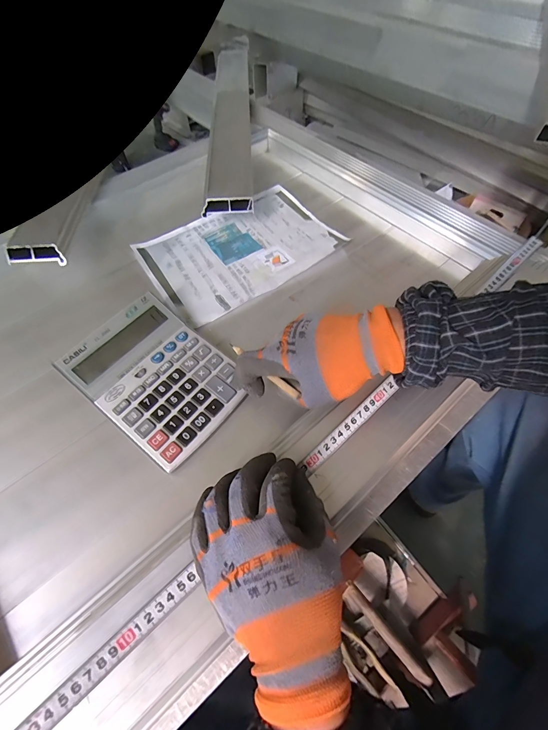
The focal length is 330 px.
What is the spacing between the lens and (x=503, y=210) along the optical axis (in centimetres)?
141.0

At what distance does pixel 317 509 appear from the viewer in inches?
10.39

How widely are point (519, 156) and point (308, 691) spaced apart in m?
1.819

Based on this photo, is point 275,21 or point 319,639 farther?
point 275,21

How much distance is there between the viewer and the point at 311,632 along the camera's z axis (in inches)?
8.25

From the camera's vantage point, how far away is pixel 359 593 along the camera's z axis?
65.9cm

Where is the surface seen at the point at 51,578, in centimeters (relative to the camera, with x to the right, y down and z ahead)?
(-20.4, 19.7, 29.9)

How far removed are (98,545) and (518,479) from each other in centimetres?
50.0

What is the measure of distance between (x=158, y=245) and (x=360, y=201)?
0.362m

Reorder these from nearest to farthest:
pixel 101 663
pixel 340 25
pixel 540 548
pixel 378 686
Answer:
pixel 101 663 → pixel 540 548 → pixel 378 686 → pixel 340 25

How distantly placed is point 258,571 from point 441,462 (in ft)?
1.862

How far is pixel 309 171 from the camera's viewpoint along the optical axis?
63.6cm

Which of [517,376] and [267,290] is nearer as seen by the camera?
[517,376]

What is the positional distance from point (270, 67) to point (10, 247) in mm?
1802

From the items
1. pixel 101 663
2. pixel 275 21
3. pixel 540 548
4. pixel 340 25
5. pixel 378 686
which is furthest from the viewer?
pixel 275 21

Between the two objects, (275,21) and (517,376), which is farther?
(275,21)

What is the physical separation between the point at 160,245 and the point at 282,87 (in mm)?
1780

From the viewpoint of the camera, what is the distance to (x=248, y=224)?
560mm

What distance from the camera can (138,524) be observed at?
33.3cm

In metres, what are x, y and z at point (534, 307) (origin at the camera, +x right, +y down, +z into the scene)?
(0.201, -0.044, 0.252)

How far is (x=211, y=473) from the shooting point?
0.348 meters

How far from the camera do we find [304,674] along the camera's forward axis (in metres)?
0.203

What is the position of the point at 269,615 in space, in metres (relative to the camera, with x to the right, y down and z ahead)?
(-0.003, 0.163, 0.211)
